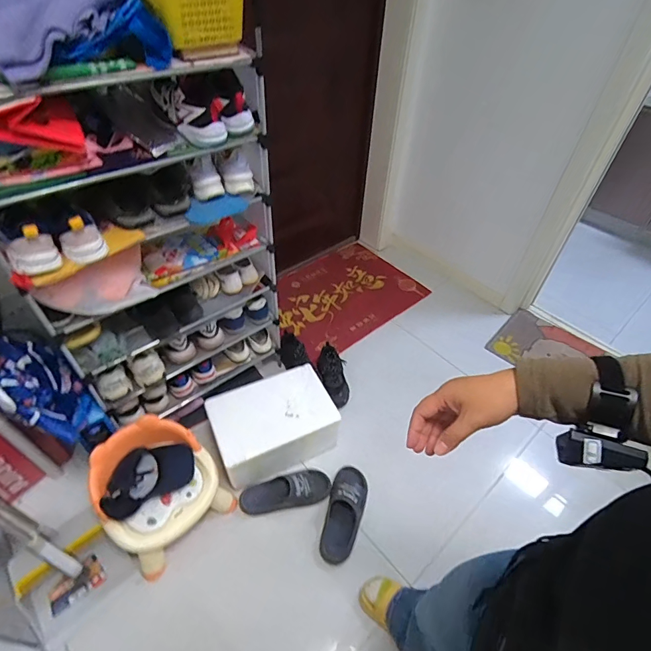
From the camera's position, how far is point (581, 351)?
5.720ft

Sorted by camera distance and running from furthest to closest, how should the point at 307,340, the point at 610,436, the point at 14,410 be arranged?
the point at 307,340, the point at 14,410, the point at 610,436

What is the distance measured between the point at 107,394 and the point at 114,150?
2.310 feet

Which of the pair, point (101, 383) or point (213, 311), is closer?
point (101, 383)

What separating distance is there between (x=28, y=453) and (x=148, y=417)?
40.1cm

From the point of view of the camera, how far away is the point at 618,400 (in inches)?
14.56

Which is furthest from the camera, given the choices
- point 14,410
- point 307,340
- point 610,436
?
point 307,340

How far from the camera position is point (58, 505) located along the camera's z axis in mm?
1343

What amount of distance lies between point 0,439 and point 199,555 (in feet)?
2.200

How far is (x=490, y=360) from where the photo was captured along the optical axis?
1741 mm

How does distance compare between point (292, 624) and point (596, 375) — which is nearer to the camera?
point (596, 375)

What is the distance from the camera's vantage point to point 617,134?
1.626 meters

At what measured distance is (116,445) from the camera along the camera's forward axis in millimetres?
1136

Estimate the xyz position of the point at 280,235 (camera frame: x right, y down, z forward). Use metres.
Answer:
(-0.272, -0.550, 2.416)

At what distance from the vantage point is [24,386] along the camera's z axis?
99.9cm

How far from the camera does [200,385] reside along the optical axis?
1.506 m

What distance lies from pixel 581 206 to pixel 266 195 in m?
1.705

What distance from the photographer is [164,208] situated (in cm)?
102.8

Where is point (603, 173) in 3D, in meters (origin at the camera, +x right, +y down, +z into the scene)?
(1.253, -0.685, 1.789)

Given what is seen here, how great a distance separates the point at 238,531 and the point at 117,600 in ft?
1.203

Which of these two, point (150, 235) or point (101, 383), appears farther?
point (101, 383)

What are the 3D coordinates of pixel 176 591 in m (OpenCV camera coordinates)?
(-0.436, 0.777, 1.162)

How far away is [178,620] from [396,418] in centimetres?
91.9
